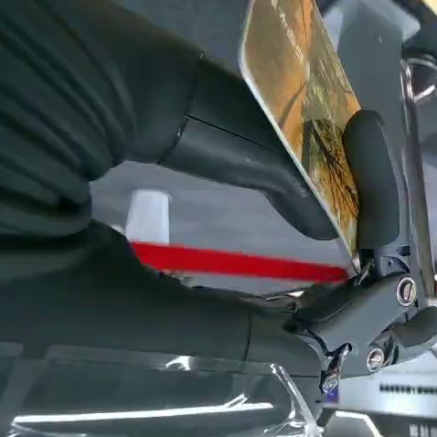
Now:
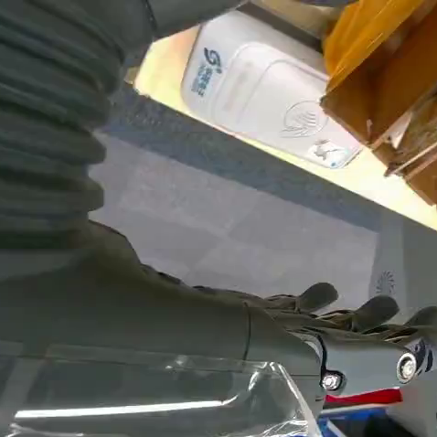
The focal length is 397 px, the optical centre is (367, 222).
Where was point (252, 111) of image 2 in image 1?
out of view
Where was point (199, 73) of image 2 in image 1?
out of view
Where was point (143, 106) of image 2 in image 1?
out of view
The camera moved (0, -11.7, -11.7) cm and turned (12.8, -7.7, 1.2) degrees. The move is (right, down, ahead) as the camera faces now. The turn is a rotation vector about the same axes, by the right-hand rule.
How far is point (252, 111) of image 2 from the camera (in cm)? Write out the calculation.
Same point in image 1: out of view, so can't triangulate
Depth by eye ≈ 24.6 cm
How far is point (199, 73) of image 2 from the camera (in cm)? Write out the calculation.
Same point in image 1: out of view, so can't triangulate
Depth by eye ≈ 22.5 cm
